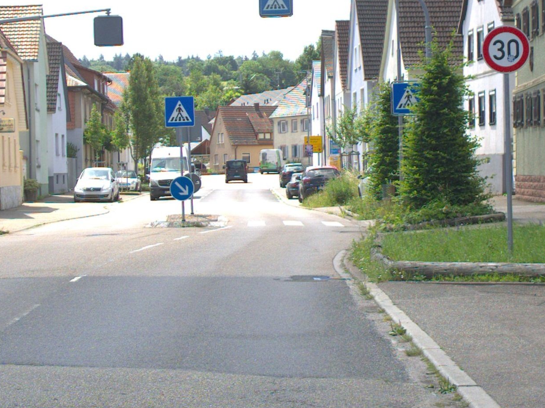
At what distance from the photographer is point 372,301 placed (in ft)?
55.7

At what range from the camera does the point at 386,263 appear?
21.4 meters

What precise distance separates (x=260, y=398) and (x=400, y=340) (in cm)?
363

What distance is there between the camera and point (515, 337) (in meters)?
13.0

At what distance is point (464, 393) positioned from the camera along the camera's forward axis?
10.3 metres

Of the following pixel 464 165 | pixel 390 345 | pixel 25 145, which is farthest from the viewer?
pixel 25 145

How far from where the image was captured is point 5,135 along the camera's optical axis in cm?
5301

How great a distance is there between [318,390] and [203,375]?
0.99m

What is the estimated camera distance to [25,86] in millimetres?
60936

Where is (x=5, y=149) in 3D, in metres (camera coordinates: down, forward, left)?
(-1.92, 53.15, 9.41)

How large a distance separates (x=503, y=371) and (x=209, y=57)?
2687cm

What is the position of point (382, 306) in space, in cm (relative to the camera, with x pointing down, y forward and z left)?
(111, 1653, -120)

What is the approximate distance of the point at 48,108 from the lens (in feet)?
239

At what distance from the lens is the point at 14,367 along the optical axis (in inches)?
453

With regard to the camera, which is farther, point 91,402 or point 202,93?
point 202,93

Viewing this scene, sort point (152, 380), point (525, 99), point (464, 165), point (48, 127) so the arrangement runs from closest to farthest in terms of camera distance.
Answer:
1. point (152, 380)
2. point (464, 165)
3. point (525, 99)
4. point (48, 127)

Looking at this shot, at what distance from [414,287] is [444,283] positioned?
15.0 inches

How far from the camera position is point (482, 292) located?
17.2 meters

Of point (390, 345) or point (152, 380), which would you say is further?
point (390, 345)

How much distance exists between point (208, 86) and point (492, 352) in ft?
84.4

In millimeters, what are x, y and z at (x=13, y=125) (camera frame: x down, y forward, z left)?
(-2764, 53540, 9162)

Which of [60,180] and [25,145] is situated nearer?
[25,145]

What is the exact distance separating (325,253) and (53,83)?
2045 inches
